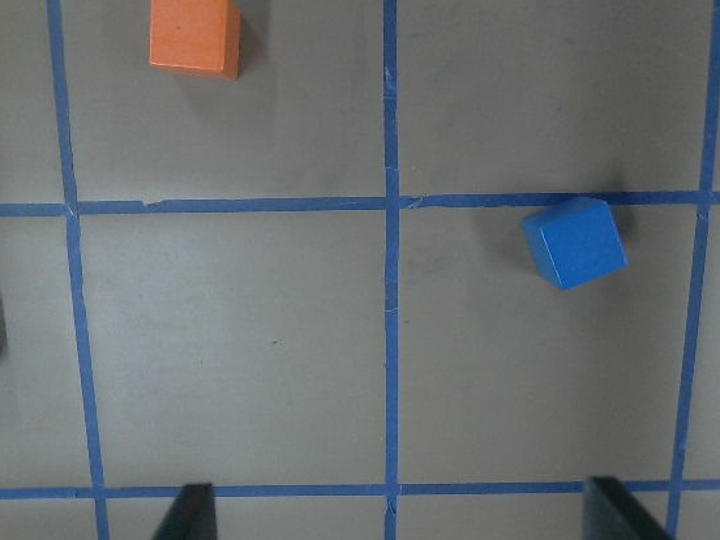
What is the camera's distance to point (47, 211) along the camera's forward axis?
45.6cm

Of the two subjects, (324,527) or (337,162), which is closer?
(337,162)

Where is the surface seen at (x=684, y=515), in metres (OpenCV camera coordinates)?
(0.271, 0.206, 0.507)

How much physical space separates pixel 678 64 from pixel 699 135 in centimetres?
5.4

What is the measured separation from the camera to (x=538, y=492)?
502 mm

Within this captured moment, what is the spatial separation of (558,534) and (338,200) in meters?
0.334

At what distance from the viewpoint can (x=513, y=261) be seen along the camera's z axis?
466 millimetres

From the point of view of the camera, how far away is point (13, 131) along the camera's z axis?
17.51 inches

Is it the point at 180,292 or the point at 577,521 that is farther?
the point at 577,521

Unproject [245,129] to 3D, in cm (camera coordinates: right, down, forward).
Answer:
(-8.4, -10.3, 44.6)

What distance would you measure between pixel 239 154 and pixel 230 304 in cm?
11.5

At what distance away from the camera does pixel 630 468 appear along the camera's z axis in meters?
0.499

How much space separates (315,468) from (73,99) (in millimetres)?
340

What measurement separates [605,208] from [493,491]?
0.815 feet

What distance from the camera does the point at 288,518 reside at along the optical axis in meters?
0.504

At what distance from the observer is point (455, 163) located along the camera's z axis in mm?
452

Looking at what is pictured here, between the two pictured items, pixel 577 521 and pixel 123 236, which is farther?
pixel 577 521

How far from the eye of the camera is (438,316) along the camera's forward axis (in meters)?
0.473

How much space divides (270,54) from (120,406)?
29.8cm

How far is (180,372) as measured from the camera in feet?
1.574

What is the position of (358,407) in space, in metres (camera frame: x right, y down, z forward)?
(-0.002, 0.111, 0.486)
